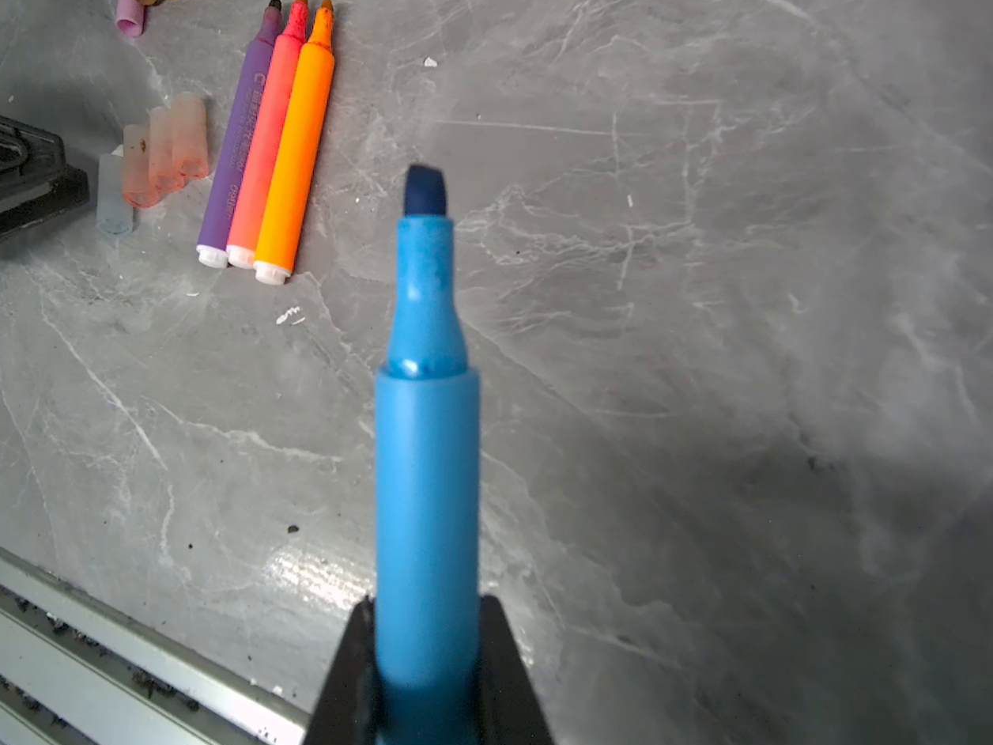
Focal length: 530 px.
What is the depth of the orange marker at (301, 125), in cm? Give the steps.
Real size ≈ 12.2 cm
Endpoints: (269, 284), (328, 0)
Size in pixels = √((328 − 269)² + (284 − 0)²) = 290 px
Depth = focal length × real size ÷ size in pixels = 530 × 12.2 ÷ 290 = 22.3 cm
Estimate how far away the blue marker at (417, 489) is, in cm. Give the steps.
Real size ≈ 1.3 cm
Endpoints: (377, 489), (477, 489)
Size in pixels = 477 − 377 = 100 px
Depth = focal length × real size ÷ size in pixels = 530 × 1.3 ÷ 100 = 6.9 cm
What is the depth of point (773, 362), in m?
0.15
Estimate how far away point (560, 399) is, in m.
0.17
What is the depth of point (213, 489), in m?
0.21
